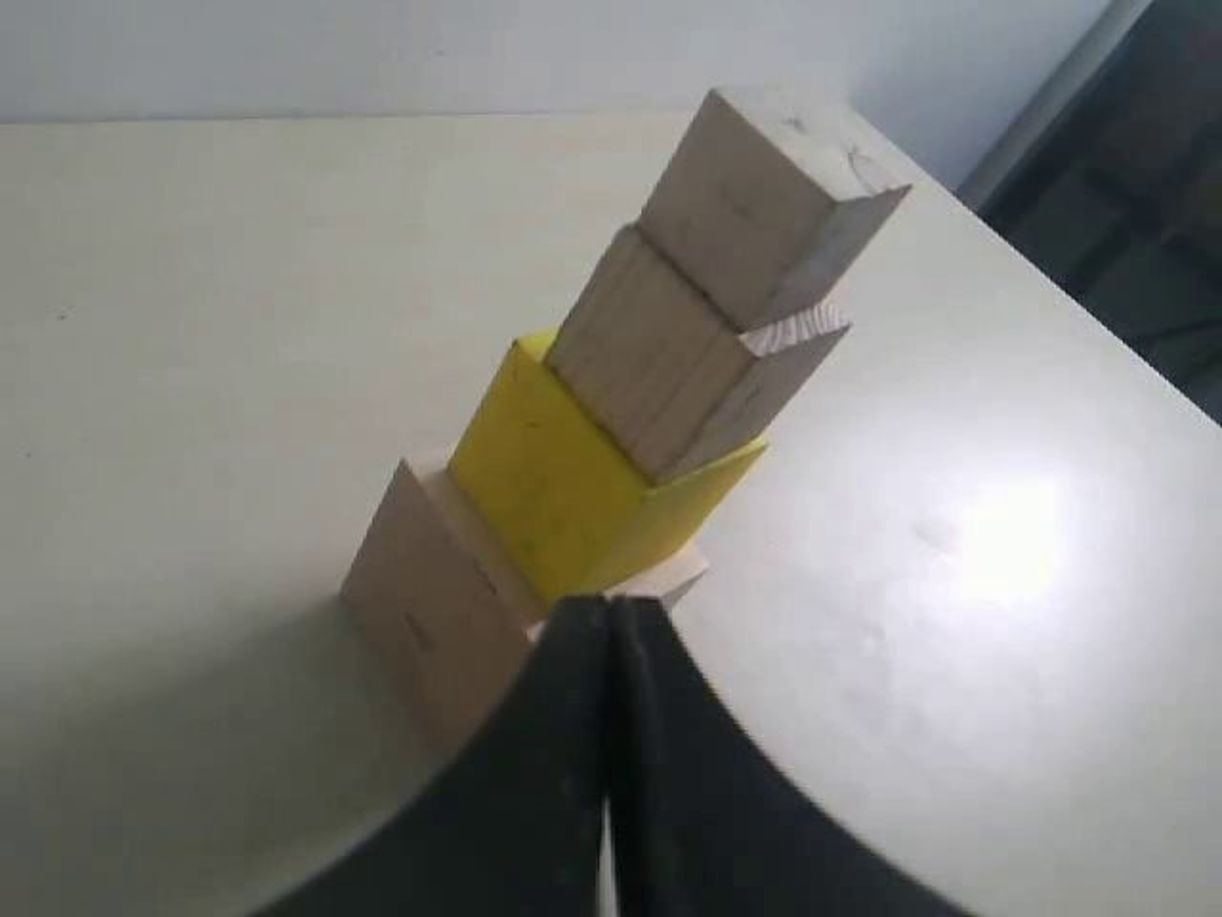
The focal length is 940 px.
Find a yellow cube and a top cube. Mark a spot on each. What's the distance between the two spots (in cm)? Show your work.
Yellow cube: at (566, 501), depth ≈ 26.2 cm
Top cube: at (770, 199), depth ≈ 20.5 cm
Difference across the image ≈ 8.5 cm
Depth difference = 26.2 - 20.5 = 5.7 cm
Total distance = sqrt(difference across the image^2 + depth difference^2) = sqrt(8.5^2 + 5.7^2) = 10.2 cm
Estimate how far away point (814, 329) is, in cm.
23.4
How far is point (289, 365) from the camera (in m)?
0.406
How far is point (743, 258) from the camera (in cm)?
21.4
